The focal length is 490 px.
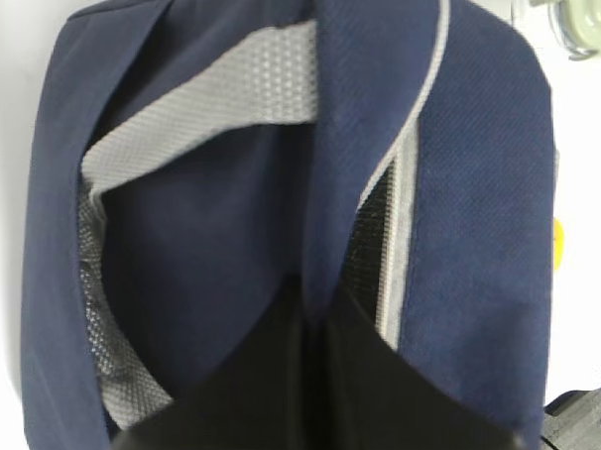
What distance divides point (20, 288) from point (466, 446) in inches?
11.68

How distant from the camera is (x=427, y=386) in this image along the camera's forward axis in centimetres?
7.4

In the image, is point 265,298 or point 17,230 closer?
point 265,298

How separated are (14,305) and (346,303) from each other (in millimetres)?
259

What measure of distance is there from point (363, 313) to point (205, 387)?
0.04 metres

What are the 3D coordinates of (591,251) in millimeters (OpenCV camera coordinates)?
(281, 25, 473)

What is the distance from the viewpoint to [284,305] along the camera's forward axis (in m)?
0.10

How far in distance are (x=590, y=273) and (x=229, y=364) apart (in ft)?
1.62

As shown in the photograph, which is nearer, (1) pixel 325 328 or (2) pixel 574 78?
(1) pixel 325 328

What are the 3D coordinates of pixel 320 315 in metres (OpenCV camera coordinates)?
(0.004, 0.018, 0.100)

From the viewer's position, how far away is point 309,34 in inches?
3.54

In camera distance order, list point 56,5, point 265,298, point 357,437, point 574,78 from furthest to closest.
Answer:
point 574,78, point 56,5, point 265,298, point 357,437

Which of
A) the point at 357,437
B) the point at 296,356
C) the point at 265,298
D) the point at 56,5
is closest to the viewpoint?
the point at 357,437

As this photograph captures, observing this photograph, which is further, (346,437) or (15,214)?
(15,214)

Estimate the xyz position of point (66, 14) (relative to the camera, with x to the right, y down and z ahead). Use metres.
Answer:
(-0.136, -0.122, 0.283)

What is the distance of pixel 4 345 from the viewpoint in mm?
291

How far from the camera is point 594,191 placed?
470 millimetres

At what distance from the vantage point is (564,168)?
1.487 feet

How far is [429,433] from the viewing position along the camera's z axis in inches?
2.32

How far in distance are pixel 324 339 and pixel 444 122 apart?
0.199ft

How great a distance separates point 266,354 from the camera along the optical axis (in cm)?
8.2

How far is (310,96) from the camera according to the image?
3.62 inches

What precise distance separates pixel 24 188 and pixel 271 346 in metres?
0.26
